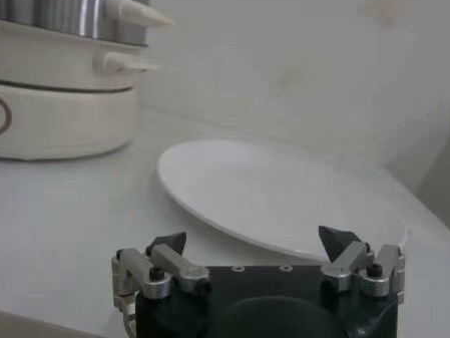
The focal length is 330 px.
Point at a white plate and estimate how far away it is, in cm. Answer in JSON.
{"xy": [264, 192], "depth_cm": 44.3}
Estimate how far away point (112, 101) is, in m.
0.424
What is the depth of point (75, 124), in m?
0.386
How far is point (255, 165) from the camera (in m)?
0.522
